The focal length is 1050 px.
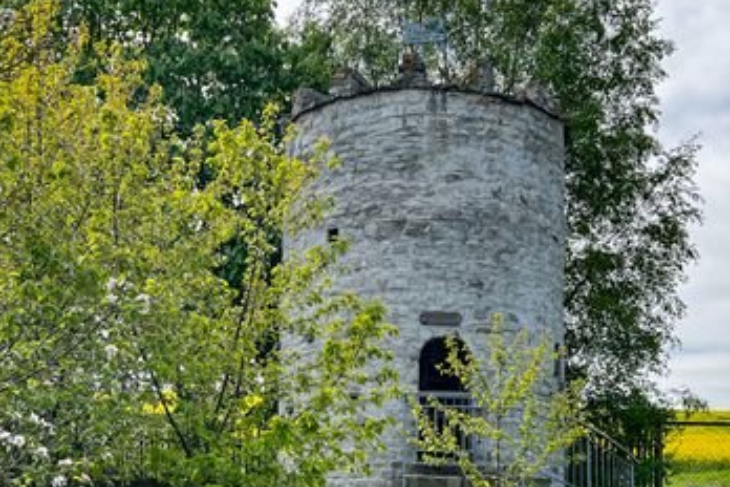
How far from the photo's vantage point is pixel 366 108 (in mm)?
15212

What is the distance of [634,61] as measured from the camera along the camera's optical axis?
2177cm

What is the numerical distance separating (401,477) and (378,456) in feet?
1.36

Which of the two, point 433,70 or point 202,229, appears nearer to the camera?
point 202,229

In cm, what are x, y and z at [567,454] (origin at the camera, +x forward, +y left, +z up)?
(1491, -291, -303)

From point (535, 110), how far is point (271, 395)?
8254 millimetres

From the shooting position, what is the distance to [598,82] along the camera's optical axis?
21175 mm

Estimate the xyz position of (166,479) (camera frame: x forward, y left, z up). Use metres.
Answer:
(8.60, 1.65, -1.96)

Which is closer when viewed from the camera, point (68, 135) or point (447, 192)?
point (68, 135)

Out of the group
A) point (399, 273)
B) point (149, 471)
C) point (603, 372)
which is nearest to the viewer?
point (149, 471)

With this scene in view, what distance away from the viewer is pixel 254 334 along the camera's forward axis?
8732 millimetres

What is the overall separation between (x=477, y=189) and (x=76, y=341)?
8553mm

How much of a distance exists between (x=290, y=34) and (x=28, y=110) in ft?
49.8

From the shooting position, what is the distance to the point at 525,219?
15.0 metres

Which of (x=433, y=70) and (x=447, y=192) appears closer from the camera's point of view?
(x=447, y=192)

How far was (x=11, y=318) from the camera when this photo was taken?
24.7ft

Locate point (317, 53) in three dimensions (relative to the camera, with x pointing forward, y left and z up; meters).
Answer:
(21.88, 0.98, 3.92)

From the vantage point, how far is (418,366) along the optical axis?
1419 cm

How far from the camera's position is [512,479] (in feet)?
38.9

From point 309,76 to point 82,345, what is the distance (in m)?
14.5

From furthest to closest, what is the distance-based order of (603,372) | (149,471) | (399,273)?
(603,372) > (399,273) > (149,471)

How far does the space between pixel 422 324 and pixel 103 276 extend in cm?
697

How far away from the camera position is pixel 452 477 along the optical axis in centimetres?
1291
